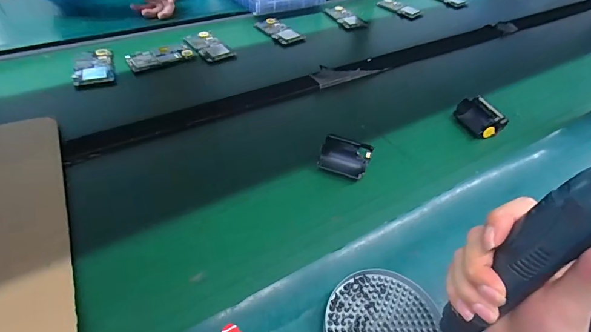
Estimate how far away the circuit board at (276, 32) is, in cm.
79.8
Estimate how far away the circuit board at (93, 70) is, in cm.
63.7
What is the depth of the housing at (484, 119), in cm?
58.8
